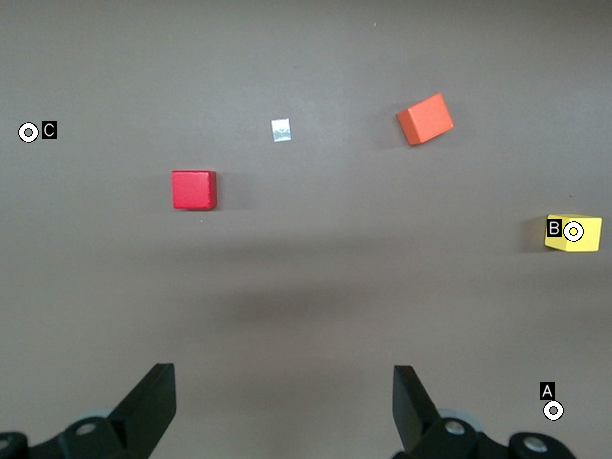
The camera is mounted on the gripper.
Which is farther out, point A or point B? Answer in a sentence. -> Point A is further.
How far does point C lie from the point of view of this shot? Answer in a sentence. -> The camera is 497 millimetres from point C.
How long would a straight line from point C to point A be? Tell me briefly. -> Close to 924 millimetres.
